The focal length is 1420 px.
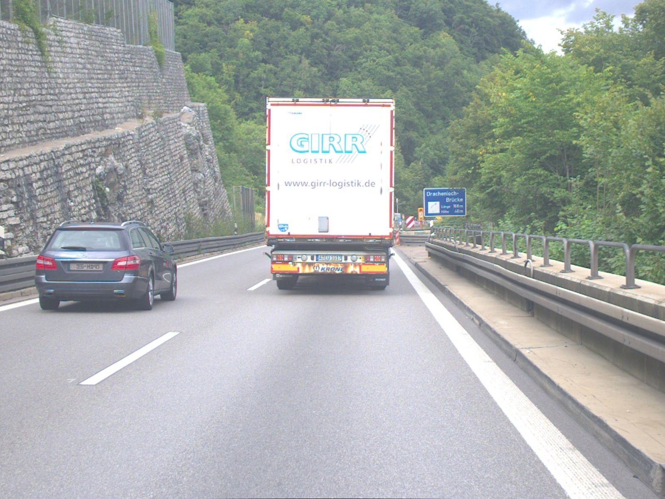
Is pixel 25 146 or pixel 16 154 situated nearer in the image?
pixel 16 154

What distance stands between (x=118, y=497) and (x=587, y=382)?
545cm

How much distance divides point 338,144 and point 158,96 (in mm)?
35566

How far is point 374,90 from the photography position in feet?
89.7

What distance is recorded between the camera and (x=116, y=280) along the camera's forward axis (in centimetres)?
2174

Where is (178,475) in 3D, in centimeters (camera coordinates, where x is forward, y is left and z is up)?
(843, 91, -133)

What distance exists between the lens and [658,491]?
8.02 meters

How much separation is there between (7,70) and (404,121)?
12.6 m

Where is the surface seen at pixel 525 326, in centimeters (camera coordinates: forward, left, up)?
(1821, -247, -97)

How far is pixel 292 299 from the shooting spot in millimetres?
26530

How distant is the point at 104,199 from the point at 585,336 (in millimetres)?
26562

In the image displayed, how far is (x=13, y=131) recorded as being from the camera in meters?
34.7

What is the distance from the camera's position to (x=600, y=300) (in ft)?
44.0

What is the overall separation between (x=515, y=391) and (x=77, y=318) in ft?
33.7

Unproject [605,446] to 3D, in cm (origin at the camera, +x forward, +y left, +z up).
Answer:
(966, -185, -133)

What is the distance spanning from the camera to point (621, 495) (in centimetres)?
793

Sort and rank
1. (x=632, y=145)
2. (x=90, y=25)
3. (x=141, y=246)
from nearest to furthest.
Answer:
1. (x=141, y=246)
2. (x=632, y=145)
3. (x=90, y=25)

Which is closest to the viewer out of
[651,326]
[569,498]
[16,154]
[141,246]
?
[569,498]

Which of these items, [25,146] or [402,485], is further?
[25,146]

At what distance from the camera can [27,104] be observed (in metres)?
36.5

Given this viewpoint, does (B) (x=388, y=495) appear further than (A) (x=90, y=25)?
No

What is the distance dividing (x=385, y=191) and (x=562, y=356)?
13.6 meters

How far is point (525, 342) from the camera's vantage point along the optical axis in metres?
16.1
